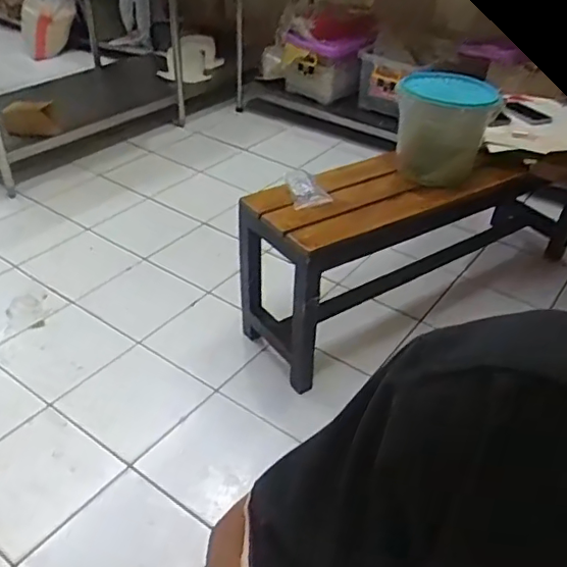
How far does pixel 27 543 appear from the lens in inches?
50.80

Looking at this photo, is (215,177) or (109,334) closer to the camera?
(109,334)

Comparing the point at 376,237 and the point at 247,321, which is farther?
the point at 247,321

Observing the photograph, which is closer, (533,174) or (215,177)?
(533,174)

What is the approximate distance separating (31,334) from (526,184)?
1.531 metres

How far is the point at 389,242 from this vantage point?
1.417 meters

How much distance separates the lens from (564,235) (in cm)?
196.3

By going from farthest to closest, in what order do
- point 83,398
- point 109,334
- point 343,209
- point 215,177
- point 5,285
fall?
1. point 215,177
2. point 5,285
3. point 109,334
4. point 83,398
5. point 343,209

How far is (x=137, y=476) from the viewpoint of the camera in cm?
143.0

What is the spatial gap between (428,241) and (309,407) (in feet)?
2.149

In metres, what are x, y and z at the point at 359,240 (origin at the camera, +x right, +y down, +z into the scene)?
(0.175, -0.100, 1.366)

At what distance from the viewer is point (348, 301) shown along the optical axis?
1755 millimetres

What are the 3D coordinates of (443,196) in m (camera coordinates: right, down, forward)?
(0.386, -0.211, 1.431)

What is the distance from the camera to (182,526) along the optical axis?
4.367 feet

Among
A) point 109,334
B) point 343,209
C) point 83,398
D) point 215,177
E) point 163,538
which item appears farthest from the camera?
point 215,177

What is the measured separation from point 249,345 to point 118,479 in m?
0.572

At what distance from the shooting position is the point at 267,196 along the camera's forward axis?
1.487 meters

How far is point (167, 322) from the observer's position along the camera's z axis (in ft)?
6.280

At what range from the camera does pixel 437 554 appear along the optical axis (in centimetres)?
40.9

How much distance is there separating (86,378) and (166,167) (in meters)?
1.403

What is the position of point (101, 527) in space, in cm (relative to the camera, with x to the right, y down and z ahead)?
(-40.7, 54.6, 132.3)

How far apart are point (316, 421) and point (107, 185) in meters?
1.668

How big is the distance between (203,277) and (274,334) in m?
0.479
